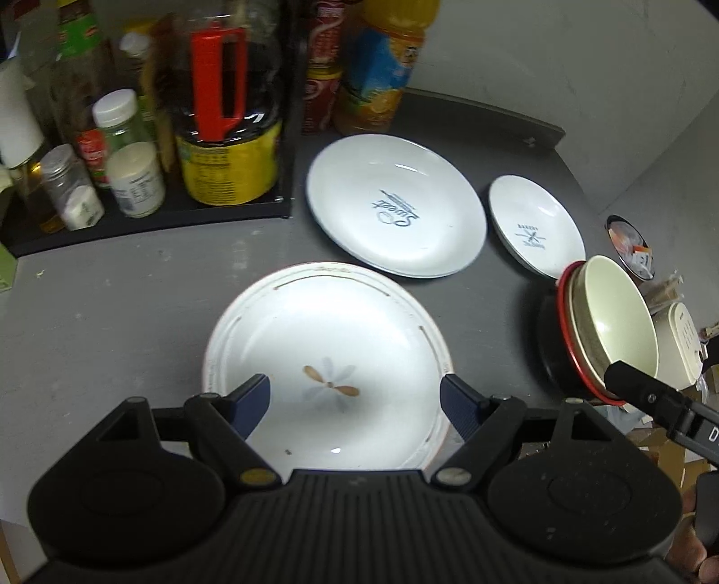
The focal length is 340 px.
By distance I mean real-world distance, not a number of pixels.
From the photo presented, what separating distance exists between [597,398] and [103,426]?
364 mm

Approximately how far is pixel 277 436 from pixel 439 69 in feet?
1.691

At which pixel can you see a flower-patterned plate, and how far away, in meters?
[324, 360], 0.282 meters

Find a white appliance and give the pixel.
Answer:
(679, 346)

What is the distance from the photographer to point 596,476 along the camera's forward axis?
0.165ft

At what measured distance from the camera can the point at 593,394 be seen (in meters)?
0.257

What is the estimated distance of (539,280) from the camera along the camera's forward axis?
393 millimetres

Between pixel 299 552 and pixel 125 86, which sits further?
pixel 125 86

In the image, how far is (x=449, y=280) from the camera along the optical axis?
356 mm

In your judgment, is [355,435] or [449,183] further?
[449,183]

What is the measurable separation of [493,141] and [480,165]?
99 mm

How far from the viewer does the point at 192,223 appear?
30.5cm

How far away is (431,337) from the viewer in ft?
0.947

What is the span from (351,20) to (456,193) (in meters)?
0.245

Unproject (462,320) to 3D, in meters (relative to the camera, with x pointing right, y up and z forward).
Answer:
(0.111, -0.019, 0.338)

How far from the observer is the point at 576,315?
260mm

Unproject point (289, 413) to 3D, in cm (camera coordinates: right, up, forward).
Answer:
(-5.3, -8.8, 25.7)

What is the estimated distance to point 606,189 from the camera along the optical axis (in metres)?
0.805
